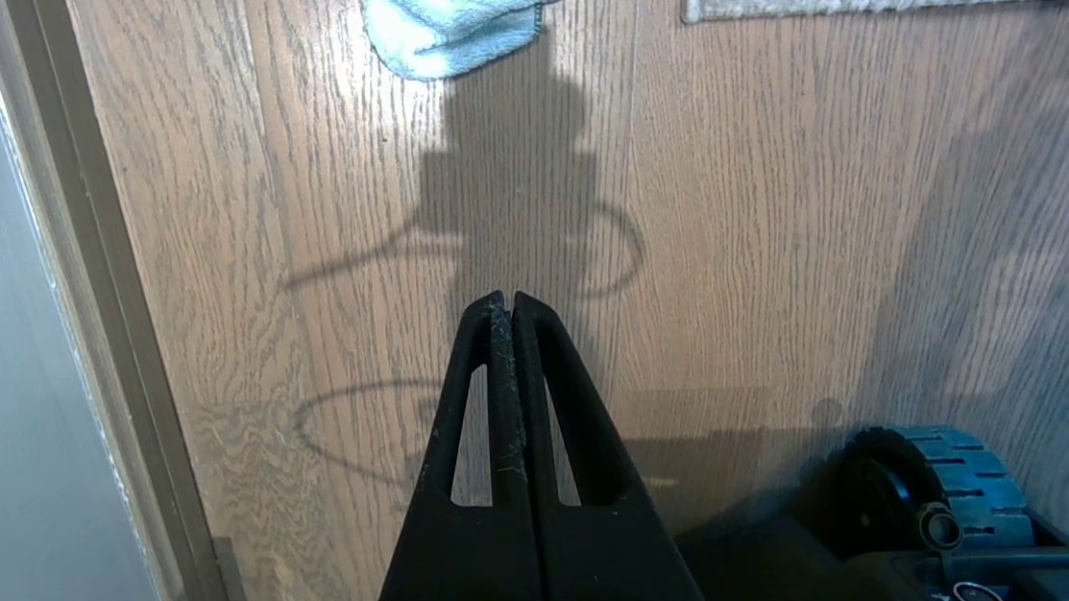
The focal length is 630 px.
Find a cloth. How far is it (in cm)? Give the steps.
Position in the image: (439, 32)
Edge pixels: (369, 36), (535, 36)
Span in pixels = 535 - 369 = 166 px
Actual span: about 10.6 cm
Distance from the camera = focal length * actual span / span in pixels = 630 * 10.6 / 166 = 40.2 cm
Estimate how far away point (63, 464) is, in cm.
42.0
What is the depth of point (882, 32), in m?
0.404
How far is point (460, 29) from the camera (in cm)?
38.1
